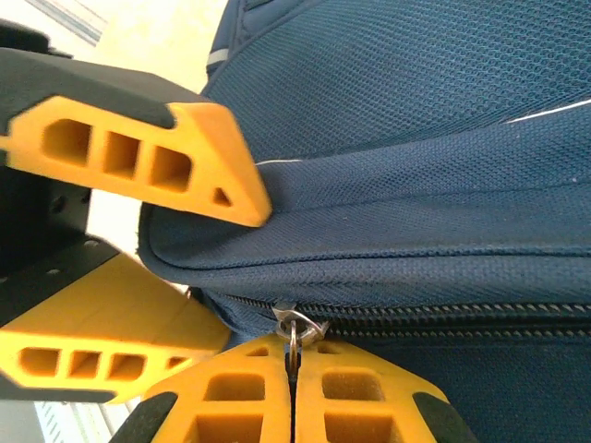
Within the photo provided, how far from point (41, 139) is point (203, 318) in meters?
0.07

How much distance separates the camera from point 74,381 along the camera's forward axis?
10.6 centimetres

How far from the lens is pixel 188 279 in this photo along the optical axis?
10.0 centimetres

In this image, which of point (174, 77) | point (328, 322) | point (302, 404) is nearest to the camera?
point (302, 404)

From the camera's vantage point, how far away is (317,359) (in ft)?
0.25

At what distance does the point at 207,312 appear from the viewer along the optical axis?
127 millimetres

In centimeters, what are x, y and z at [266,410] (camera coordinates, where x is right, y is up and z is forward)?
(-0.4, -3.1, 5.9)

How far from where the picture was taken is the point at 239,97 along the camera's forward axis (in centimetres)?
14.0

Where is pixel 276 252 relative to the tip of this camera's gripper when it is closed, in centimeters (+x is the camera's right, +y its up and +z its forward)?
(-0.5, 2.6, -0.3)

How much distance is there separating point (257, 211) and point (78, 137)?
48mm

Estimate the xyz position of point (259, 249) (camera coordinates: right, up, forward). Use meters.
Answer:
(-0.009, -0.008, 0.094)

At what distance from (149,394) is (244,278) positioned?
34mm

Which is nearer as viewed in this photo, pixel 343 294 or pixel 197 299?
pixel 343 294

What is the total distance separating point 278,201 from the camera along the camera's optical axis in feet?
0.35

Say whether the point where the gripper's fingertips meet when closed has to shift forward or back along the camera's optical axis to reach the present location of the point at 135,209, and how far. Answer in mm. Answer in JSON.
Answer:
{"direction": "forward", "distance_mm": 295}

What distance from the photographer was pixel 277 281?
0.09m

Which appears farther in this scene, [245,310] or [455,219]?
[245,310]

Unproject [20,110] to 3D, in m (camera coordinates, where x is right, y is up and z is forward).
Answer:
(-0.059, 0.024, 0.078)

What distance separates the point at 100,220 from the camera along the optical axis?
423mm

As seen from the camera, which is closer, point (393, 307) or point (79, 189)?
point (393, 307)

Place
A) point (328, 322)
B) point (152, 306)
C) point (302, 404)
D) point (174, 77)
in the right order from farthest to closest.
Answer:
point (174, 77) → point (152, 306) → point (328, 322) → point (302, 404)

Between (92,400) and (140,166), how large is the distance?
0.08m

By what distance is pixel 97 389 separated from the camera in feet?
0.35

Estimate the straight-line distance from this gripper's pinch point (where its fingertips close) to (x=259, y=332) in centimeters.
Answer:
1.7

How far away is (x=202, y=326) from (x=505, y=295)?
0.09 meters

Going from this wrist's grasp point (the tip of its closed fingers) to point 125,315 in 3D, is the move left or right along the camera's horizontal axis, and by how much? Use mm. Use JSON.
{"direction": "left", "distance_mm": 54}

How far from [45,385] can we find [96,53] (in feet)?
1.96
